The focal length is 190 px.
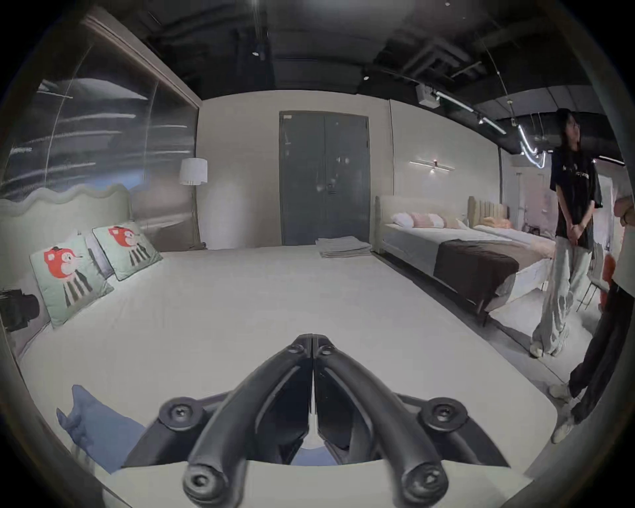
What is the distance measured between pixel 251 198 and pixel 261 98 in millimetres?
1697

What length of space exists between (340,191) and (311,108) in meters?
1.46

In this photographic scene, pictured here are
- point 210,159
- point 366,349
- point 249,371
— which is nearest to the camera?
point 249,371

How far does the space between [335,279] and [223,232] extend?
252.6cm

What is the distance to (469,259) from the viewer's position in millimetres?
1183

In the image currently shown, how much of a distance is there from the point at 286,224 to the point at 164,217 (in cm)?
174.4

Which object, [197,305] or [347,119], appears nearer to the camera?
[197,305]

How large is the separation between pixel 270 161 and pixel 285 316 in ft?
8.72

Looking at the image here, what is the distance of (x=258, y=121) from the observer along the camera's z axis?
233.8cm

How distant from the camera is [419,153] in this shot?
9.060 feet

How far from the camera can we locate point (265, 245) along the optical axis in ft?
9.40

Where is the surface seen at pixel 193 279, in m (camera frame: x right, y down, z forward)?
(-0.566, 0.112, 0.734)

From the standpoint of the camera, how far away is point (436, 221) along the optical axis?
2.53m

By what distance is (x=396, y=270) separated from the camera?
838 millimetres

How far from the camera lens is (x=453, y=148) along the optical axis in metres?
2.79

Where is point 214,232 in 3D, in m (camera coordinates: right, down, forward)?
(-1.635, -0.364, 2.673)

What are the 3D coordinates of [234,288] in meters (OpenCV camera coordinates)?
(-0.317, 0.129, 0.664)

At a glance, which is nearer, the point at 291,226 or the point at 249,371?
the point at 249,371

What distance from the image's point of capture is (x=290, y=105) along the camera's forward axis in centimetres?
233.5

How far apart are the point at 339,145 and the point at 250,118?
1.48 meters

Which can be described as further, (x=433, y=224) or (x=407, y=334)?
(x=433, y=224)

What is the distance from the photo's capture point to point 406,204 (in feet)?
9.09

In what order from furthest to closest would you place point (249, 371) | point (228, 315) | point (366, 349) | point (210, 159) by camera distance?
point (210, 159) > point (228, 315) > point (366, 349) > point (249, 371)
